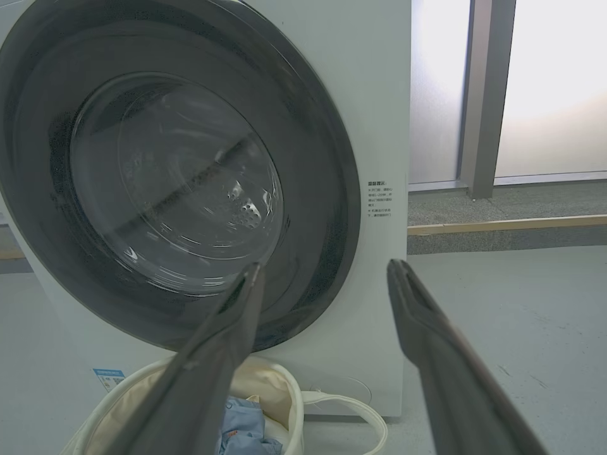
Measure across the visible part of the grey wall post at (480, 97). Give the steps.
Actual span ≈ 15.7 cm
Edges: (464, 96), (504, 100)
Span in pixels = √((504 - 464)² + (100 - 96)²) = 40 px
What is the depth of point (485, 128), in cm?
120.8
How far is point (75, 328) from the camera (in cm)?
54.7
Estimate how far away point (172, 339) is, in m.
0.47
